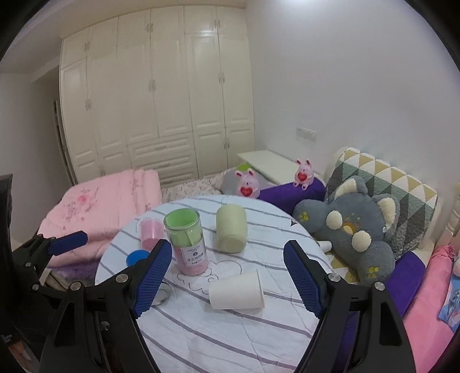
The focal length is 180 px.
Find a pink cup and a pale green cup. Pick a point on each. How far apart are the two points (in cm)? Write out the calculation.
Pink cup: pixel (150, 233), depth ~ 39.0 cm
Pale green cup: pixel (231, 228), depth ~ 38.2 cm
Difference in the image plane ~ 19.4 cm
Depth difference = 39.0 - 38.2 = 0.8 cm
Total distance = sqrt(difference in the image plane**2 + depth difference**2) = sqrt(19.4**2 + 0.8**2) = 19.4 cm
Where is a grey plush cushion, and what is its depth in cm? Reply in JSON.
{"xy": [354, 232], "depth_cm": 62.0}
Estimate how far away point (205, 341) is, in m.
0.21
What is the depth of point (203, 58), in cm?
154.8
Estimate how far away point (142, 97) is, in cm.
155.5
